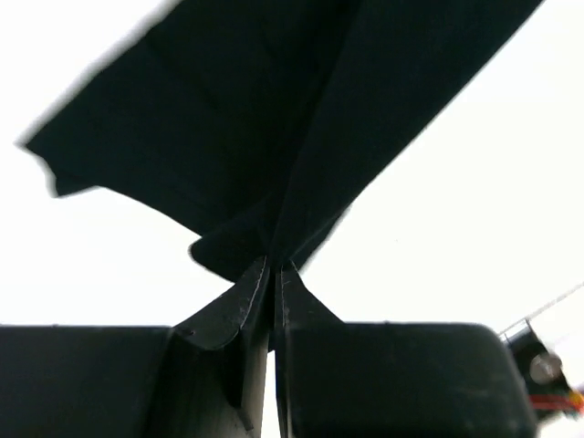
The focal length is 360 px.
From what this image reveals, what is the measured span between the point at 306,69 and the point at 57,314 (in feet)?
0.865

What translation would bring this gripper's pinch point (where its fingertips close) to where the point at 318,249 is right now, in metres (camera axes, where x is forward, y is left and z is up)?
(0.123, -0.028, -0.002)

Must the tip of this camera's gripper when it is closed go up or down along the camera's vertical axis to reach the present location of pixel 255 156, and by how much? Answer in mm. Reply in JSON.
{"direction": "up", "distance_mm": 65}

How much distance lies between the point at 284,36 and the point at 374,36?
5.6 cm

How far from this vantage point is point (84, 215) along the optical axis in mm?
253

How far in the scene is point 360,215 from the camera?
10.44 inches

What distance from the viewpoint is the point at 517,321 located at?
307 mm

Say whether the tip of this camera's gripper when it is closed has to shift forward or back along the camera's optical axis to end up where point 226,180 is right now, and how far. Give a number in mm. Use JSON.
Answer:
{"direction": "forward", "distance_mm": 105}

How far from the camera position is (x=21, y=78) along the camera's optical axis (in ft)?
0.723

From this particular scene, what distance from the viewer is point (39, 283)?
269 millimetres

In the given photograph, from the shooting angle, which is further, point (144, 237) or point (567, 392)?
point (567, 392)

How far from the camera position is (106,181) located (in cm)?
24.8

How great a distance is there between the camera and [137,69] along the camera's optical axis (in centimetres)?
22.6

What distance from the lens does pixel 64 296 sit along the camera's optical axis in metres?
0.274

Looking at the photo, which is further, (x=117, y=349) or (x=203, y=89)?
(x=203, y=89)

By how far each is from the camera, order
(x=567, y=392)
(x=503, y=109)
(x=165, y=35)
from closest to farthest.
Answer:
1. (x=165, y=35)
2. (x=503, y=109)
3. (x=567, y=392)

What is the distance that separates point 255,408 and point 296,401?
54 mm

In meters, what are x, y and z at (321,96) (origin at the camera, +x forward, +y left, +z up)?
(0.232, -0.022, 0.084)

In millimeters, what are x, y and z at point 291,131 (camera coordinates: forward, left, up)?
(244, -2, 63)

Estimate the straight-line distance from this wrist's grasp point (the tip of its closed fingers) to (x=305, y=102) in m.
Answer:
0.133

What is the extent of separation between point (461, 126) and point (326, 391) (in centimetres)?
26.0

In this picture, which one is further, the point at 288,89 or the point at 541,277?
the point at 541,277

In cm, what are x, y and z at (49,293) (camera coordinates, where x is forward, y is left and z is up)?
(27.2, 18.4, -5.3)

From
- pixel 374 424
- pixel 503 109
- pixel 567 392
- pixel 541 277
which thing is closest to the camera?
pixel 374 424

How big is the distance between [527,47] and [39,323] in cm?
40.9

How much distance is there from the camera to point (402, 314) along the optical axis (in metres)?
0.297

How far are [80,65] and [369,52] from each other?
180mm
